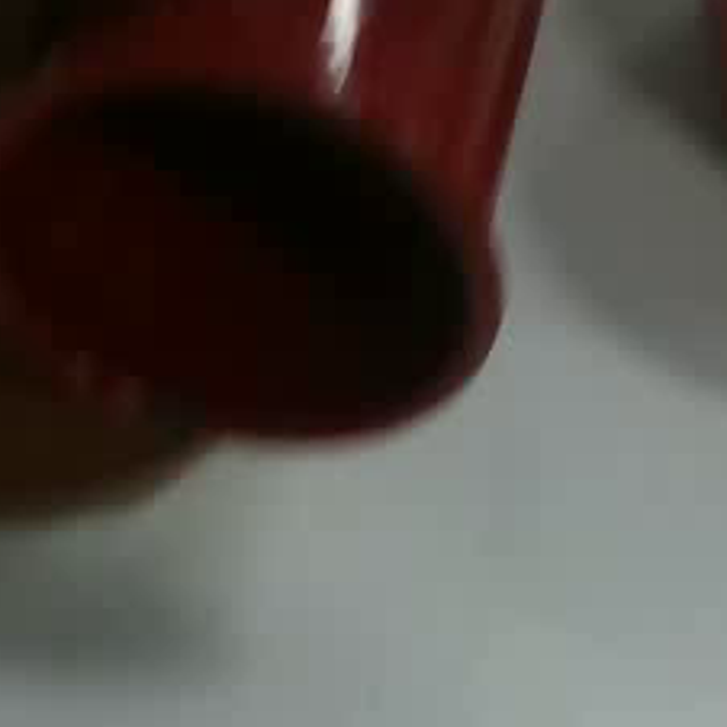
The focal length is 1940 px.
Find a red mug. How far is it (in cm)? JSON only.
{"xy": [230, 210], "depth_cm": 40.0}
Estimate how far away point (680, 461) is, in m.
0.448
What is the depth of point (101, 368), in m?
0.383
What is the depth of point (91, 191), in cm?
39.2
